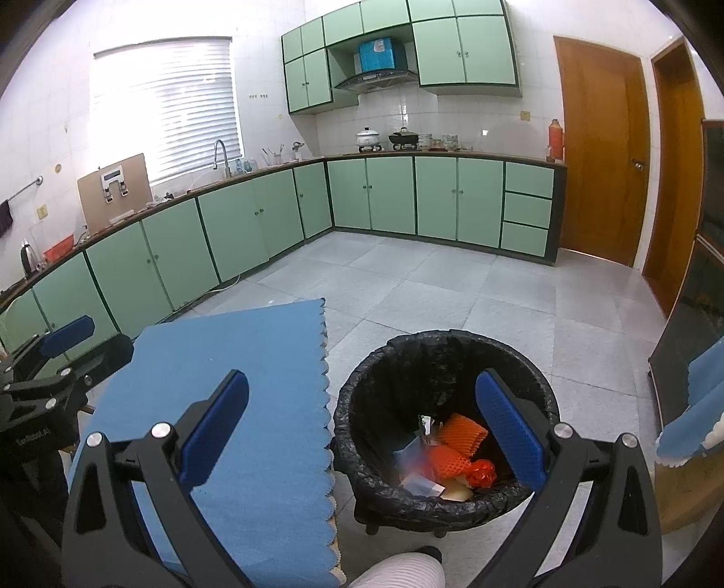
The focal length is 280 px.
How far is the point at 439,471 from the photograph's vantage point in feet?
1.371

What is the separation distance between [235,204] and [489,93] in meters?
2.228

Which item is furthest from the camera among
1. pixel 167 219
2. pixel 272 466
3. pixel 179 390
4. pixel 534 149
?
pixel 534 149

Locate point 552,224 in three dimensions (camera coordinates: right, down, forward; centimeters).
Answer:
(132.4, -49.9, 157.2)

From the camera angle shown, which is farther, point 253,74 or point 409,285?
point 253,74

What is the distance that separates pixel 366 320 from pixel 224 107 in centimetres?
226.2

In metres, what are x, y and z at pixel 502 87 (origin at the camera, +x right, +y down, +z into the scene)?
(1.011, -1.522, 1.411)

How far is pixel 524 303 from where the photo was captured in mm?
1383

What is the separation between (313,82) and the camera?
81.84 inches

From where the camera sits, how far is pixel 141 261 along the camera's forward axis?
129.6cm

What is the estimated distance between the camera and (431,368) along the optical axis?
1.596 feet

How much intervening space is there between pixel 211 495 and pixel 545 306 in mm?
1654

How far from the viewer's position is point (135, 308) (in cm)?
131.2

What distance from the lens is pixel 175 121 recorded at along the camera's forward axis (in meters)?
1.531

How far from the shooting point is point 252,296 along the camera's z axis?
1.764 meters

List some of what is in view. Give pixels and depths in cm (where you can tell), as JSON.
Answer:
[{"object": "blue cloth", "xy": [254, 385]}, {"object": "black-lined trash bin", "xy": [446, 357], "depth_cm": 48.2}]

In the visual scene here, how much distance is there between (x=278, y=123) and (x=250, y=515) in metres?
3.054

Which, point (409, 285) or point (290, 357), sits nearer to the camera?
point (290, 357)
